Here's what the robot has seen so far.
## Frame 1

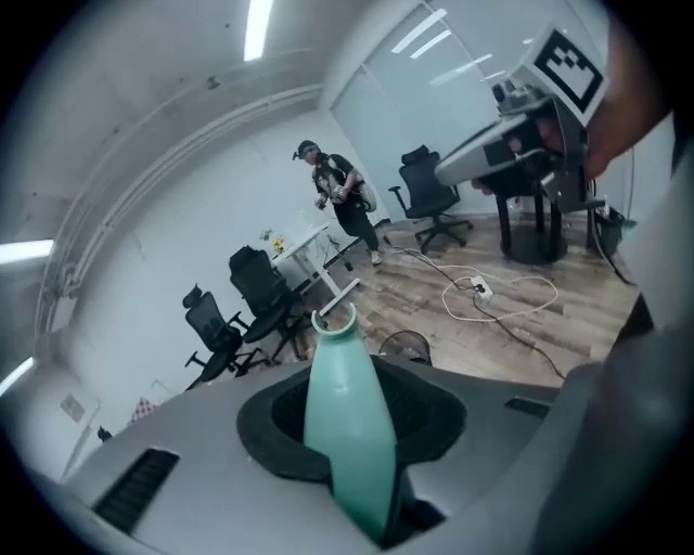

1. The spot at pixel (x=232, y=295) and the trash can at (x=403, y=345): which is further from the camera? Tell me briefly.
The spot at pixel (x=232, y=295) lies farther out.
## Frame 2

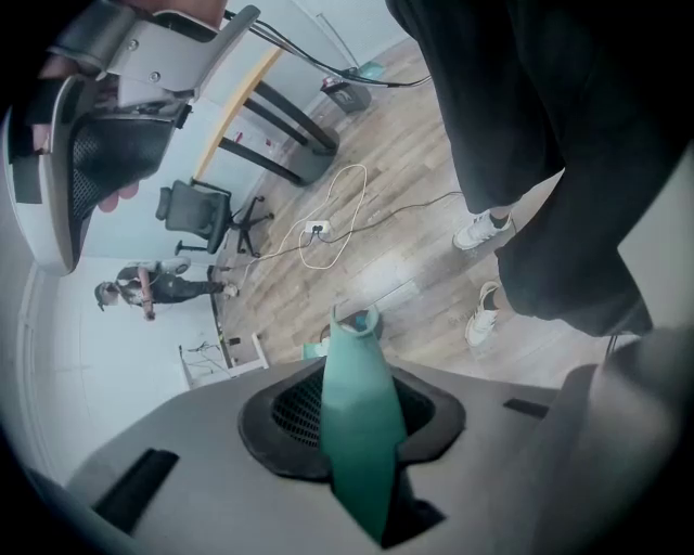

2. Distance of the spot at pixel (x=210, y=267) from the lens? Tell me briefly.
Roughly 8 ft from the viewpoint.
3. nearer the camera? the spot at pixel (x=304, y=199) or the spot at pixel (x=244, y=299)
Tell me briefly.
The spot at pixel (x=304, y=199).
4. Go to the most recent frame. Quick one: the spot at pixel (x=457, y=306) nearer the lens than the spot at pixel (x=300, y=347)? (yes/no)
yes
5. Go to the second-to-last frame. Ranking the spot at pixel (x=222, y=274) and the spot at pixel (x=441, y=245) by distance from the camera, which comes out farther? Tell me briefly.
The spot at pixel (x=222, y=274), it's more distant.
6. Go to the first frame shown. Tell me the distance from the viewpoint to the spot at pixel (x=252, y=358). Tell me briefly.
That's 5 ft.
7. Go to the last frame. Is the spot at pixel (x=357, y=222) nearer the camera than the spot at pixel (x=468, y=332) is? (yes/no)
no
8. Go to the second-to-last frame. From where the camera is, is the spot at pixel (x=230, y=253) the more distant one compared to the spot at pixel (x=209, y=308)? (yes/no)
yes
